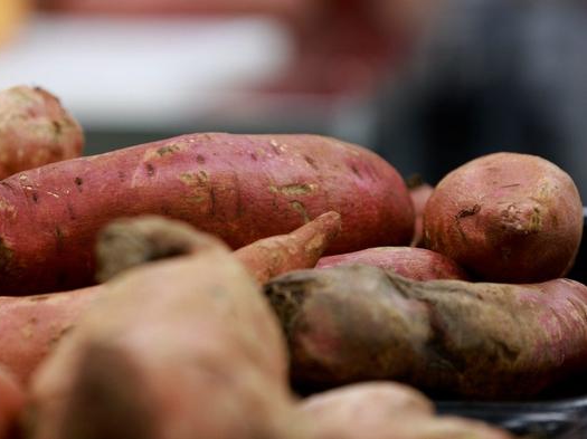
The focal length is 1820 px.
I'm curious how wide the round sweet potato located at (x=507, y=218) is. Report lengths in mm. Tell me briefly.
roughly 66mm
